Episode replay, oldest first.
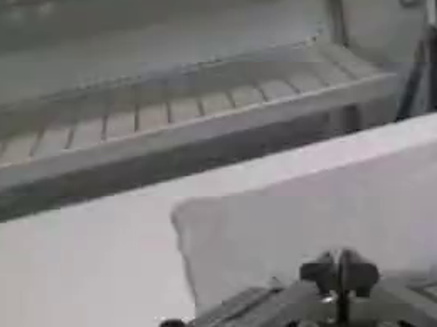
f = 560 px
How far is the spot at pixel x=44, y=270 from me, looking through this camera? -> 493 mm
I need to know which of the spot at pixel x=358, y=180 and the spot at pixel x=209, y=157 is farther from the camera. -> the spot at pixel x=209, y=157
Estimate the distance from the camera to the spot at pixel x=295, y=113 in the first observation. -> 978 mm
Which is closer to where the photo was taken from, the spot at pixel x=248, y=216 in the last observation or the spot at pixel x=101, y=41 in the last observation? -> the spot at pixel x=248, y=216 in the last observation
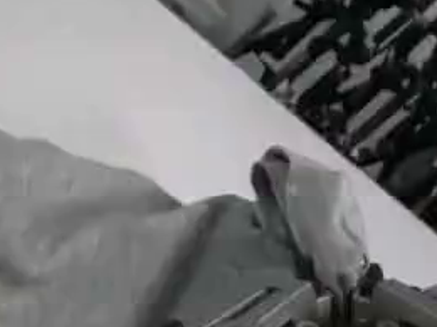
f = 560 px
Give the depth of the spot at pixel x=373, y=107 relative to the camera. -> 1268 mm
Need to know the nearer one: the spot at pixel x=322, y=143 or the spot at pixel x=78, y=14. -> the spot at pixel x=78, y=14
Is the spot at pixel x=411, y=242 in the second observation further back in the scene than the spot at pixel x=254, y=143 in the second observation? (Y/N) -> Y
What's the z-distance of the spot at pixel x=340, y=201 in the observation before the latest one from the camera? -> 492 mm
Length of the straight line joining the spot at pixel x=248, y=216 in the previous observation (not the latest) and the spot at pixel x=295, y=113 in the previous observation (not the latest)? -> 507 mm
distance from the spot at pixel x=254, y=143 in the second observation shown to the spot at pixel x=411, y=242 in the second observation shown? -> 296 mm
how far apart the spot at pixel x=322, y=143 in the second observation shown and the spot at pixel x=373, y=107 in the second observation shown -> 645 mm
